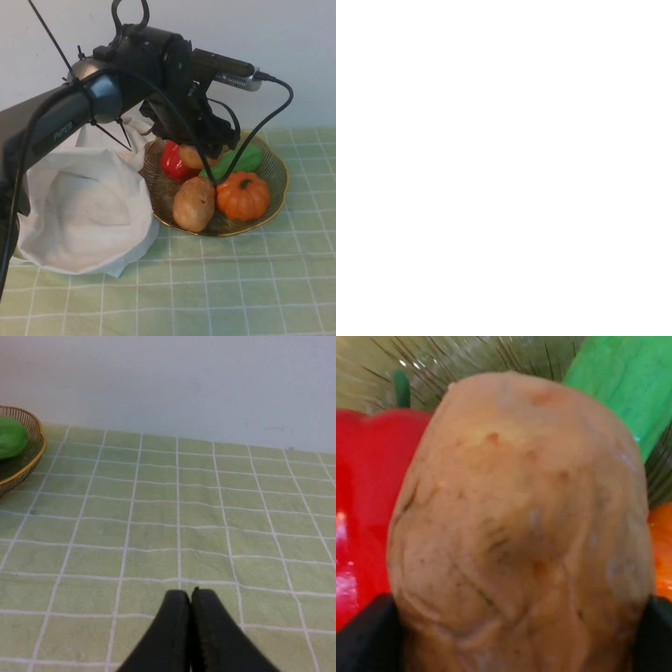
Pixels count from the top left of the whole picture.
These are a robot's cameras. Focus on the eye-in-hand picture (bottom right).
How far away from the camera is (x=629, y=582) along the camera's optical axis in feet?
0.346

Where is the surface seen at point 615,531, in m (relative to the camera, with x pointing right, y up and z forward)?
(0.022, -0.005, 0.103)

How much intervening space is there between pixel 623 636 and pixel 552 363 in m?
0.153

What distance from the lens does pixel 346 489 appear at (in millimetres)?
157

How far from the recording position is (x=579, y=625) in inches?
3.90

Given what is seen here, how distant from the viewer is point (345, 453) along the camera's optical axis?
160 mm

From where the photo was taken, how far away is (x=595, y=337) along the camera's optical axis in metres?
0.193

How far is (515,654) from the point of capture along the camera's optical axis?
3.80 inches

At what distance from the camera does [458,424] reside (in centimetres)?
10.5

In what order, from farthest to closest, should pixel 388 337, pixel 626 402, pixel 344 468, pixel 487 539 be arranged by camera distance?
1. pixel 388 337
2. pixel 626 402
3. pixel 344 468
4. pixel 487 539

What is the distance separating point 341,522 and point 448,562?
0.232 feet

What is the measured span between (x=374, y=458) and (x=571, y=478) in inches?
3.16

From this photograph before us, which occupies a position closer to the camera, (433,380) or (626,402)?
(626,402)

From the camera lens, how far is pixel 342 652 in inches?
3.47

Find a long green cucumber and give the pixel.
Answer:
[633,370]

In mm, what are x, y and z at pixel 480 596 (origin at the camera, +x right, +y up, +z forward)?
(-4, -17, 96)

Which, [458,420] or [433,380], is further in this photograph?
[433,380]
